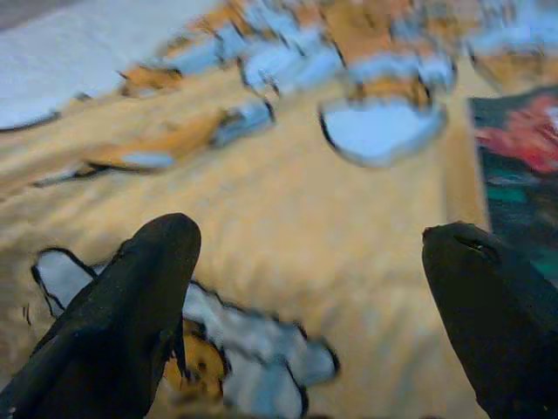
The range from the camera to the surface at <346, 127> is 0.379m.
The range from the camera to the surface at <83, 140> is 0.423m.
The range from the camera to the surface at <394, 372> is 0.242m.
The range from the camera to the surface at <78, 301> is 0.064m.
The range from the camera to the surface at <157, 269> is 0.073m.
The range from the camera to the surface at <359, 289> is 0.248m.
